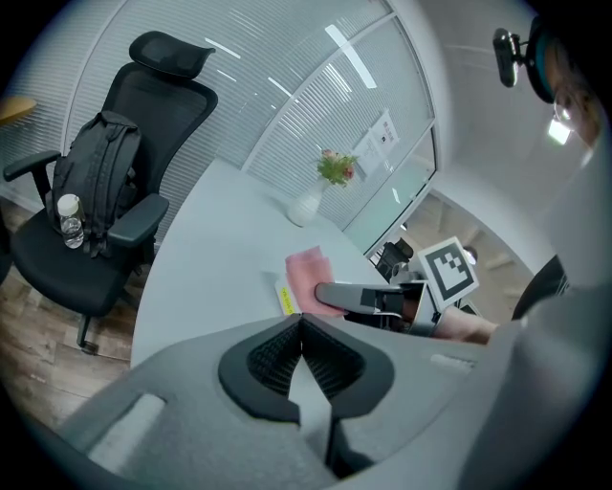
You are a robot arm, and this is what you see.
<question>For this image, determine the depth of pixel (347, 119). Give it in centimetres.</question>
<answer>Pixel (347, 119) sits about 76.3 centimetres away.</answer>
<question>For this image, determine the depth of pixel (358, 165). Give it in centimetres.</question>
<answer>Pixel (358, 165) sits about 103.7 centimetres away.</answer>
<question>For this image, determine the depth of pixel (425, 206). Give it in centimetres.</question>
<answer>Pixel (425, 206) sits about 399.2 centimetres away.</answer>
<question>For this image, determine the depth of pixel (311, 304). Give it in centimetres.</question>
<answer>Pixel (311, 304) sits about 18.7 centimetres away.</answer>
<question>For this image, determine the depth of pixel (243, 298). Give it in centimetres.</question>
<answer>Pixel (243, 298) sits about 17.0 centimetres away.</answer>
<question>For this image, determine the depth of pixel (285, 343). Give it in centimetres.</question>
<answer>Pixel (285, 343) sits about 8.0 centimetres away.</answer>
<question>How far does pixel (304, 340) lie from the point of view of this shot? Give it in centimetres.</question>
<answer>I'd say 9.6 centimetres.</answer>
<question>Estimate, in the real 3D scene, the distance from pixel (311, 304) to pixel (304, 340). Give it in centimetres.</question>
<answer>That's roughly 9.1 centimetres.</answer>
